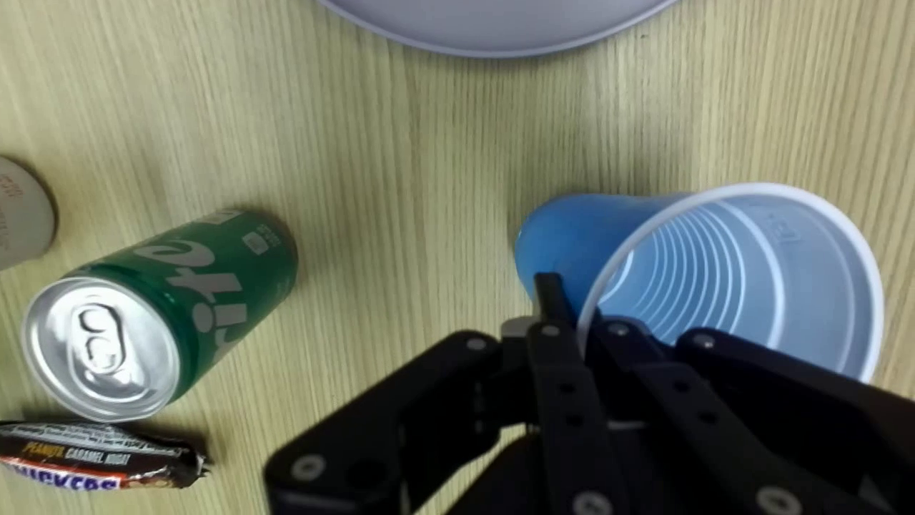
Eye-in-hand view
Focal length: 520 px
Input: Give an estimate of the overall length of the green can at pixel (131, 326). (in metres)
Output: It's about 0.113 m long.
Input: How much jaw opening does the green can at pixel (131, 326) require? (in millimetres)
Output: Something like 52 mm.
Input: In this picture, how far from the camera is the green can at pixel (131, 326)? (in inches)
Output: It's 6.7 in away.
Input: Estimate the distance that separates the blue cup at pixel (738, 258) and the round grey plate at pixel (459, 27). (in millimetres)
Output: That's roughly 146 mm.
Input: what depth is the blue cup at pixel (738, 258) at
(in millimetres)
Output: I'd estimate 186 mm.
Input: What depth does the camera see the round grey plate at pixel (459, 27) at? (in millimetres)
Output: That's 226 mm.
